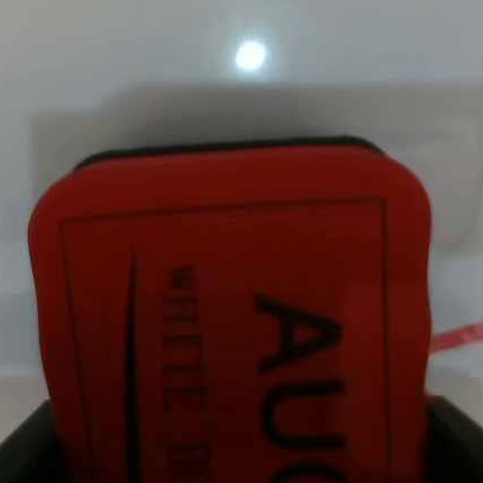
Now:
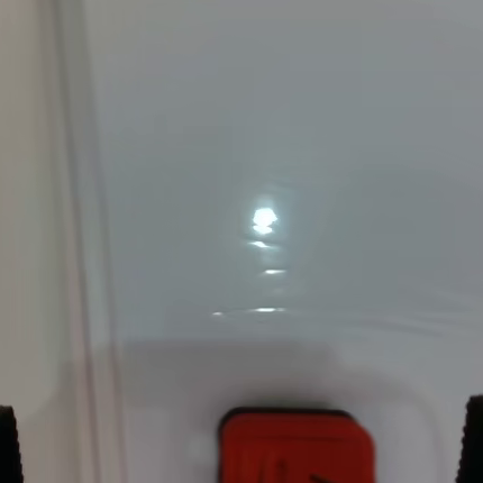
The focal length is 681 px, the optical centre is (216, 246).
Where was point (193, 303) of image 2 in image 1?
out of view
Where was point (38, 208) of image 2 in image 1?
out of view
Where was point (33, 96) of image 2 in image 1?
out of view
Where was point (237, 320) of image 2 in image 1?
out of view
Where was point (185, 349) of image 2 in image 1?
out of view
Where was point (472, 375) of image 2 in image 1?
out of view
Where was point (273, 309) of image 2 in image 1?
out of view
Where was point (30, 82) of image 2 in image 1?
out of view
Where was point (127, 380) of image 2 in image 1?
out of view
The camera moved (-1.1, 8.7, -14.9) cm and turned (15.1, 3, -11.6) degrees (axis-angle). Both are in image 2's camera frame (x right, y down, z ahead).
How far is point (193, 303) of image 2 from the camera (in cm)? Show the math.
Same point in image 1: out of view, so can't triangulate
Depth ~ 25.9 cm
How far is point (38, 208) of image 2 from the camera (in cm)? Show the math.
Same point in image 1: out of view, so can't triangulate
Depth ~ 25.5 cm
